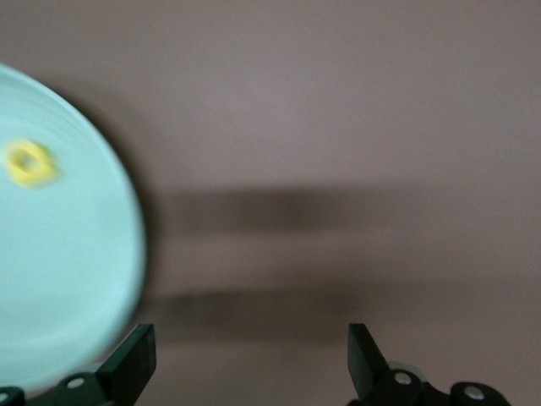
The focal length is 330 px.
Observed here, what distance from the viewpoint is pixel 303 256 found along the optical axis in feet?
0.702

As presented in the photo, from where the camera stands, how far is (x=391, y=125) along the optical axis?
0.201 m

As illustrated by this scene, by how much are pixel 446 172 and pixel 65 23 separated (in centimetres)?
24.9

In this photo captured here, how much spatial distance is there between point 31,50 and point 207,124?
11.4 cm

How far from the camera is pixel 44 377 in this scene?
0.205 meters

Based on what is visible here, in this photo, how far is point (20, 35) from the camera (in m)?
0.194

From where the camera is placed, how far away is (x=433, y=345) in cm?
22.3

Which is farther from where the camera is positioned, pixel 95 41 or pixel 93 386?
pixel 95 41

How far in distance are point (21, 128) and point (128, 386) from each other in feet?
0.542

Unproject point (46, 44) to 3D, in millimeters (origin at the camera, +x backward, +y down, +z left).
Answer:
(-195, -97, 136)

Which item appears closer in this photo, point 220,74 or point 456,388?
point 456,388

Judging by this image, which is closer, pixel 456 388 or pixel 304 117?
pixel 456 388

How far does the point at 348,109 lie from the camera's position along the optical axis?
200 mm

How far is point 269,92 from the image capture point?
19.9 cm

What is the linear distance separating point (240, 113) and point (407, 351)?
0.194m

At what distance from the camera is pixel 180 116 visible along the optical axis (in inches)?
7.88

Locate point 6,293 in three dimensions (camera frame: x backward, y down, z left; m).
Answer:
(-0.210, 0.056, 0.173)

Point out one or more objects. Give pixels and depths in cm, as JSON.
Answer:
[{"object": "plate", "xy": [60, 279], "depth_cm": 20.9}]
